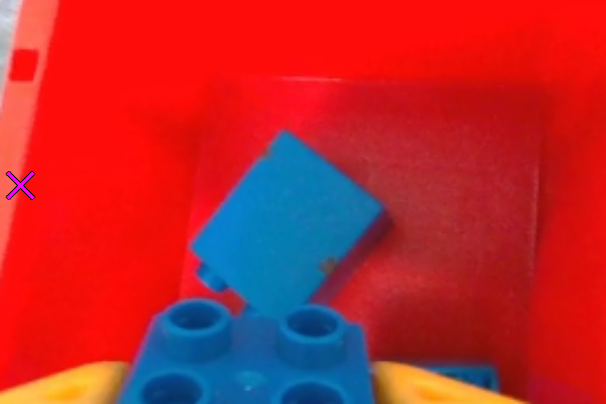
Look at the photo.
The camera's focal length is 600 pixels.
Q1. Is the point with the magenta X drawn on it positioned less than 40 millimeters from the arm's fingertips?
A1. No.

